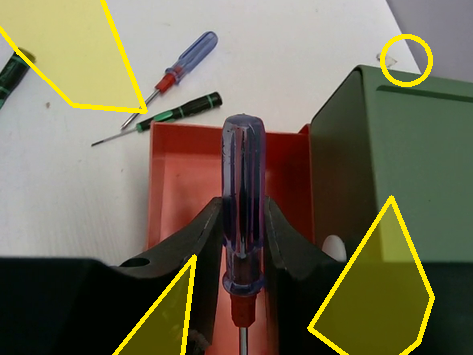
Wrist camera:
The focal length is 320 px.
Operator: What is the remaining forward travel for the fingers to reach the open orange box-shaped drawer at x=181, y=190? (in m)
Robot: 0.075
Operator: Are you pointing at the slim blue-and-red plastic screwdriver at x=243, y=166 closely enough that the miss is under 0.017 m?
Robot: no
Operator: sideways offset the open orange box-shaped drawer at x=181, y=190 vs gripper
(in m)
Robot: left 0.059
